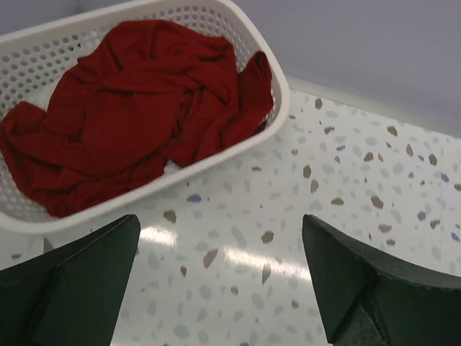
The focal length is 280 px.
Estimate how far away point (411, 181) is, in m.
0.426
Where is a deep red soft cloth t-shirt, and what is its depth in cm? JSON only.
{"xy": [159, 95], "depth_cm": 34.3}
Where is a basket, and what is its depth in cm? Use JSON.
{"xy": [36, 54], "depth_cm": 34.1}
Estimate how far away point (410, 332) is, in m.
0.061
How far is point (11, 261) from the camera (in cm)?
32.5
